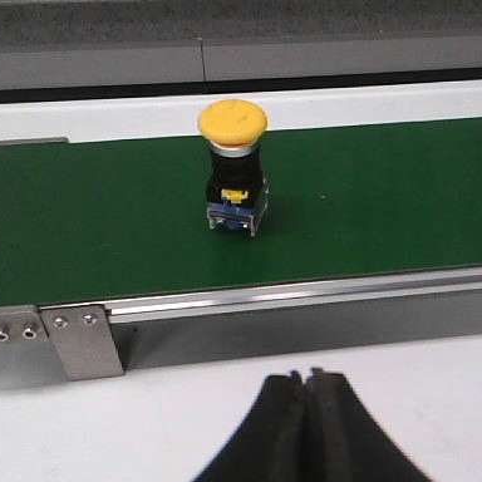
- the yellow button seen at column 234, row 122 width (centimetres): 3.6
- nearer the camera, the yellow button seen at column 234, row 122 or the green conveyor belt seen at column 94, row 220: yellow button
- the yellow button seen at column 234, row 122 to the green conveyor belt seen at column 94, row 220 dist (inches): 4.6
